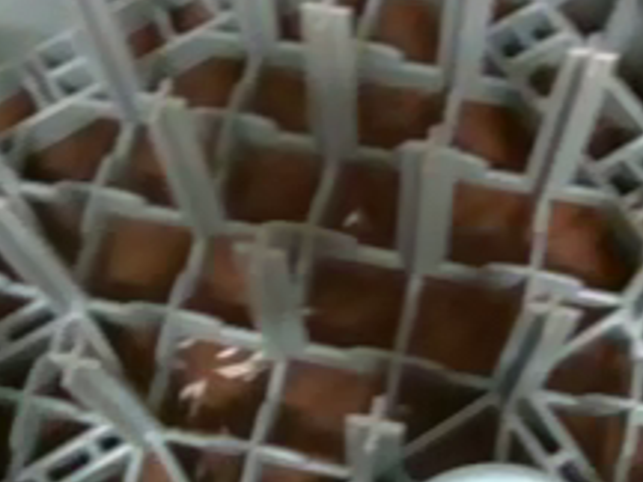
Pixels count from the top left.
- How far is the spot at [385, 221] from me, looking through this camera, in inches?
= 13.2
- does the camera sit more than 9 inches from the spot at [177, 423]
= yes
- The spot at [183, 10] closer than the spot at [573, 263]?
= no
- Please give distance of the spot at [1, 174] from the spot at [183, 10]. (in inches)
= 3.8
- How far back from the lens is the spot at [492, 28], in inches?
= 14.0
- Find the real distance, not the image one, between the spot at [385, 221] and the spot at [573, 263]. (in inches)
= 2.6
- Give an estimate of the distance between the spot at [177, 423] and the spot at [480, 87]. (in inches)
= 6.3
